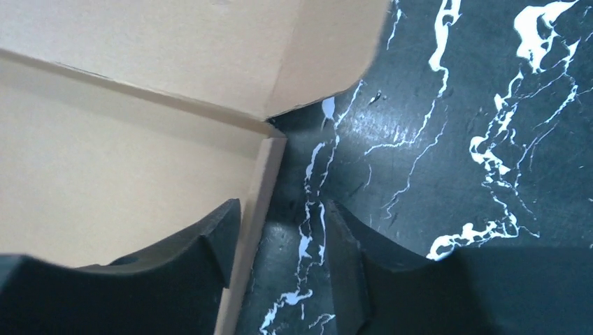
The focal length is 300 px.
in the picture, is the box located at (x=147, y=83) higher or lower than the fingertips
higher
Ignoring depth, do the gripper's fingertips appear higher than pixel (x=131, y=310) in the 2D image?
yes
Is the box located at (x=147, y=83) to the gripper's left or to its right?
left
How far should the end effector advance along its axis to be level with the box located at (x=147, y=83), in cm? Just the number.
9.5
